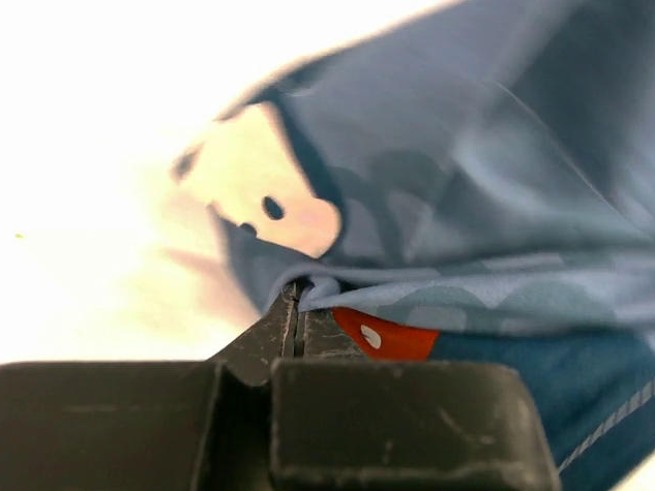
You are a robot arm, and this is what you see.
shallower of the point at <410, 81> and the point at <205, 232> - the point at <410, 81>
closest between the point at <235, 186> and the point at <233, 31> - the point at <235, 186>
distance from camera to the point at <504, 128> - 19.8 cm
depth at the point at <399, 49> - 20.7 cm
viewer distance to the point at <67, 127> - 23.1 cm
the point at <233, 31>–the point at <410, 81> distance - 13.8 cm
